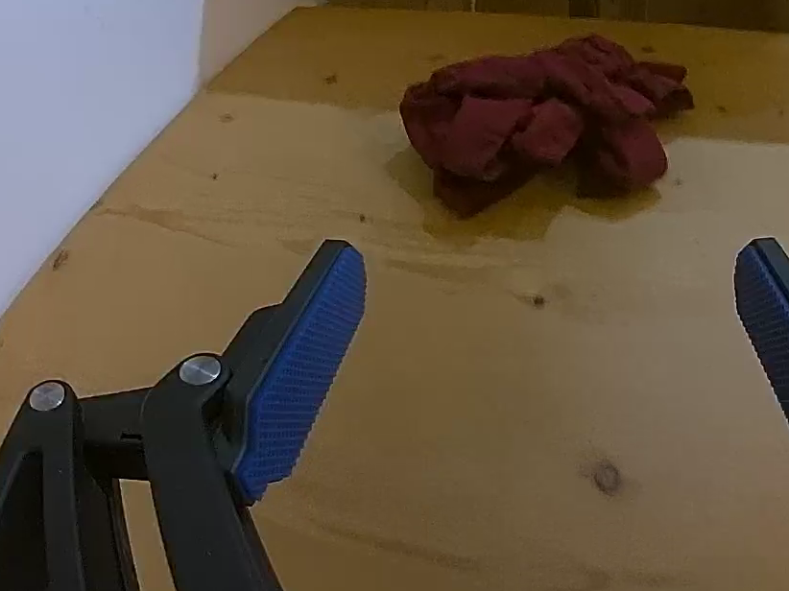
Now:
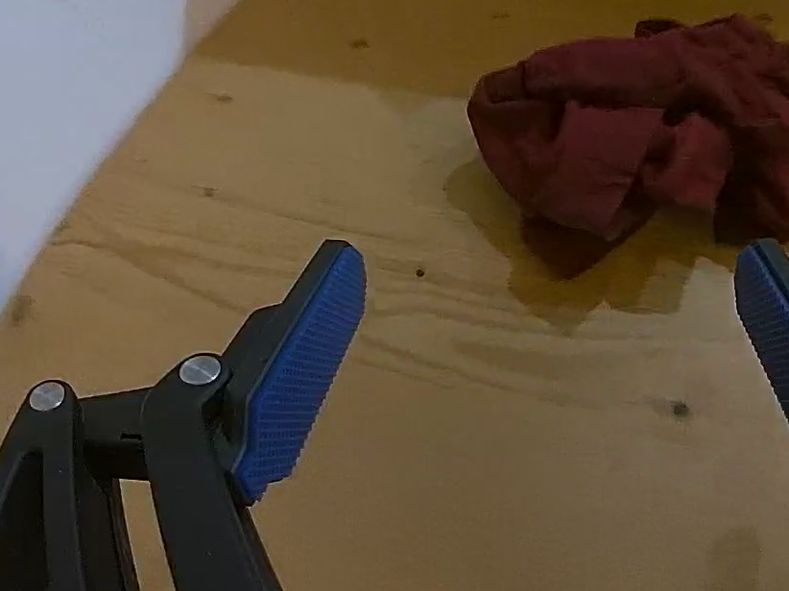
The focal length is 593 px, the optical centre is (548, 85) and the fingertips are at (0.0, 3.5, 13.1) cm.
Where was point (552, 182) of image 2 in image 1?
[449, 144]
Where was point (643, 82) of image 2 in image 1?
[516, 81]
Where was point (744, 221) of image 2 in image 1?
[597, 176]
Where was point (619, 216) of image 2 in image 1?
[493, 163]
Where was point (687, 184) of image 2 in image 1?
[540, 142]
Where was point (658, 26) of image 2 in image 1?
[549, 53]
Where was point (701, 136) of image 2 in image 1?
[554, 111]
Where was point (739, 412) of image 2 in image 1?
[588, 308]
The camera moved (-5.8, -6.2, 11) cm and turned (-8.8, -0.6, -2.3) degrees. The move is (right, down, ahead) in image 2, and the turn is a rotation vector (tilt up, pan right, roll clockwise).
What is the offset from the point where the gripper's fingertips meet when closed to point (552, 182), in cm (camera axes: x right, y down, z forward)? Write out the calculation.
Match in image 1: (449, 144)
Lens distortion: small
Corrected for the turn = (449, 144) rotated by (8.8, 0.6, 2.3) degrees = (455, 49)
Disparity in y = 49 - 182 = -133 px
Pixels from centre = 49 - 85 = -36 px
Depth = (focal length × move down - pixels from centre × move ahead) / disparity = (593 × (-6.2) - (-36) × 11) / (-133) = (-3676.6 - (-396)) / (-133) = -3280.6 / (-133) = 24.7 cm
Right of the camera = (x - centre x) × depth / focal length = (552 - 548) × 24.7 / 593 = 0.2 cm
Down from the camera = (y - centre y) × depth / focal length = (182 - 85) × 24.7 / 593 = 4.0 cm
From the fingertips = (right, down, depth) - fingertips = (0.2, 4.0, 24.7) - (0.0, 3.5, 13.1) = (0.2, 0.5, 11.6) cm
If I closed now, would that point be between the fingertips? no
